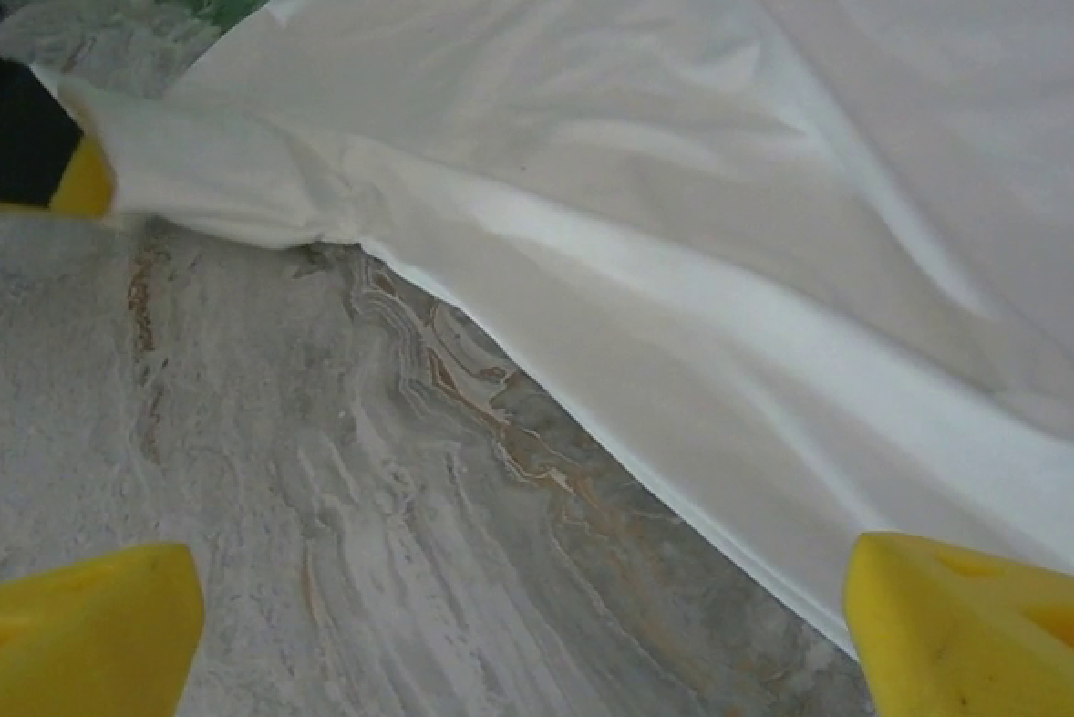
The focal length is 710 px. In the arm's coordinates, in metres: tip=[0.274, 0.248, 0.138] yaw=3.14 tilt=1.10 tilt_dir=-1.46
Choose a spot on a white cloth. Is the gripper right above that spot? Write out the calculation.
White cloth: pixel (733, 134)
Going straight down, the gripper lands at: (620, 703)
Offset right in the image ≈ 0.067 m
Offset up in the image ≈ 0.197 m
Image right, in the arm's axes = (cos(yaw), sin(yaw)) = (cos(3.14), sin(3.14)) = (-1.000, 0.002)
Image up, in the arm's axes = (-sin(yaw), cos(yaw)) = (-0.002, -1.000)
Move = offset right × image right + offset up × image up = 0.067 × (-1.000, 0.002) + 0.197 × (-0.002, -1.000) = (-0.067, -0.197) m
Goal = tip + move = (0.274, 0.248) + (-0.067, -0.197) = (0.207, 0.051) m
Distance to move = √((-0.067)² + (-0.197)²) = 0.208 m
Lined up (within 0.02 m)? 0.208 ≥ 0.02, so no
